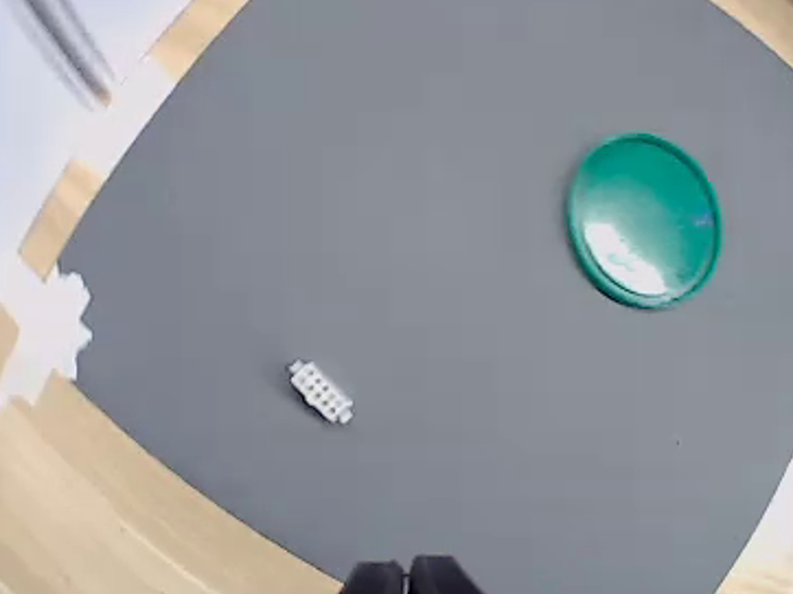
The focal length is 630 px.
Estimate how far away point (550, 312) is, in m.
0.266
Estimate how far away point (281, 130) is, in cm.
28.7
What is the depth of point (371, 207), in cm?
27.7
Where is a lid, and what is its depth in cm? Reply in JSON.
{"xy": [645, 220], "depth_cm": 27.6}
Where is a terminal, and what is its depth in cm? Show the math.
Pixel: (320, 389)
Edges: (288, 364), (349, 420)
Size in the image = sqrt((349 - 288)^2 + (420 - 364)^2) = 83 px
Actual size: about 3.3 cm
Depth = focal length * actual size / size in the image = 630 * 3.3 / 83 = 25.0 cm
